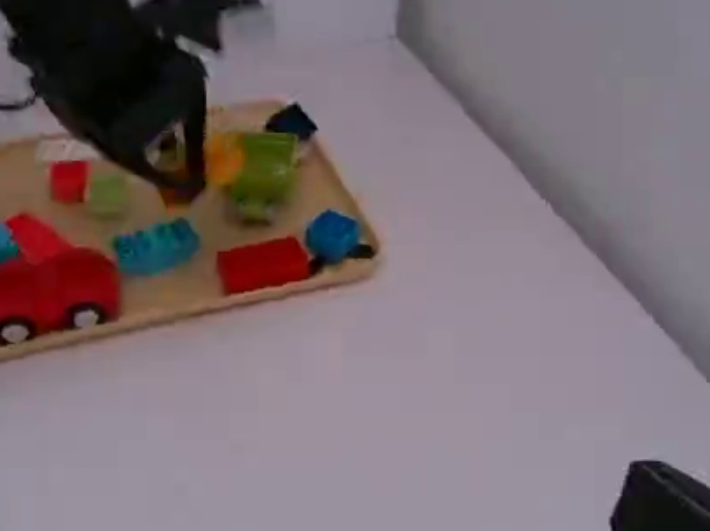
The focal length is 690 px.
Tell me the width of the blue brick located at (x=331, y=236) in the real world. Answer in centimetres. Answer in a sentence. The estimated width of the blue brick located at (x=331, y=236) is 3.6 centimetres.
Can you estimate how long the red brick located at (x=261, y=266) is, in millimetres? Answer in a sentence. Measured along its longest side, the red brick located at (x=261, y=266) is about 66 millimetres.
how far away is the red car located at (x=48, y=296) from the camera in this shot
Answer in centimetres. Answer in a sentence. The distance from the camera to the red car located at (x=48, y=296) is 46.7 centimetres.
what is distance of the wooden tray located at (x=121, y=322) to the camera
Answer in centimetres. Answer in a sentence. The wooden tray located at (x=121, y=322) is at a depth of 47.6 centimetres.
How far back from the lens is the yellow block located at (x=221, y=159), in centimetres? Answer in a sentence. The yellow block located at (x=221, y=159) has a depth from the camera of 55.6 centimetres.
